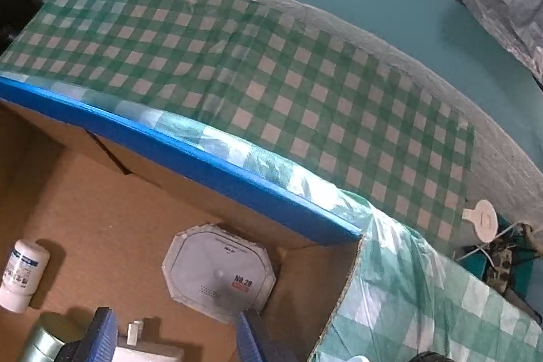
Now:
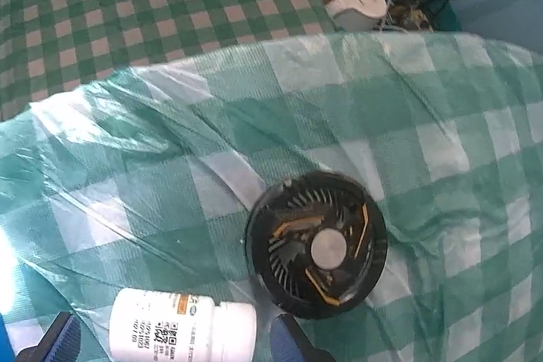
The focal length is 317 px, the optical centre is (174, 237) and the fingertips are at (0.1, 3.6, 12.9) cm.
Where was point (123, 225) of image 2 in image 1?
[373, 320]
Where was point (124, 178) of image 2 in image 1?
[390, 297]
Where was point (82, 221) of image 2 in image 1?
[358, 301]
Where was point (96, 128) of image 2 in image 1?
[396, 259]
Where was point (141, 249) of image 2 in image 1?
[371, 338]
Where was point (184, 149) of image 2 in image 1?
[418, 304]
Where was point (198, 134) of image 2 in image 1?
[430, 302]
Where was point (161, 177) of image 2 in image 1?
[403, 309]
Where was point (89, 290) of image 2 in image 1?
[332, 343]
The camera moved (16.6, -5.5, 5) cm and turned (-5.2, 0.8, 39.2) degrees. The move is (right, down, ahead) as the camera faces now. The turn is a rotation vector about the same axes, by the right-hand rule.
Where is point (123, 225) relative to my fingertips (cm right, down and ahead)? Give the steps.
In image 1: (373, 320)
Lens distortion: too large to triangulate
Depth: about 14.5 cm
Right of the camera = (x - centre x) * depth / focal length = (123 - 174) * 14.5 / 317 = -2.3 cm
Down from the camera = (y - centre y) * depth / focal length = (225 - 237) * 14.5 / 317 = -0.5 cm
Offset = (right, down, depth) - fingertips = (-2.3, -0.5, 14.5) - (0.1, 3.6, 12.9) = (-2.4, -4.1, 1.6) cm
Between the fingers? no
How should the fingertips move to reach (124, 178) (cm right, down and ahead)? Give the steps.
In image 1: (390, 297)
Lens distortion: too large to triangulate
Depth: about 14.2 cm
Right of the camera = (x - centre x) * depth / focal length = (124 - 174) * 14.2 / 317 = -2.2 cm
Down from the camera = (y - centre y) * depth / focal length = (178 - 237) * 14.2 / 317 = -2.6 cm
Offset = (right, down, depth) - fingertips = (-2.2, -2.6, 14.2) - (0.1, 3.6, 12.9) = (-2.3, -6.2, 1.3) cm
Between the fingers? no
